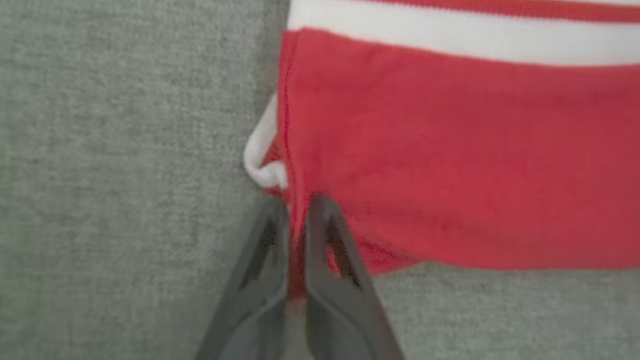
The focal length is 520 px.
camera to the spot at (x=227, y=109) distance pls
Answer in a sentence.
Answer: The range from the camera to the spot at (x=227, y=109) is 3.9 inches.
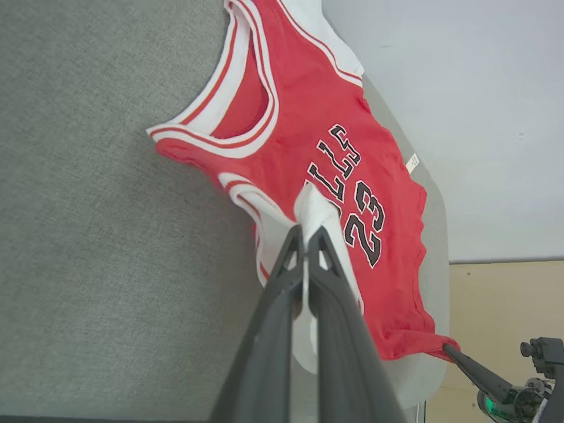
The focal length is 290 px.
camera to the spot at (x=147, y=222) distance pls
Answer in a sentence.
Answer: The range from the camera to the spot at (x=147, y=222) is 6.9 inches.
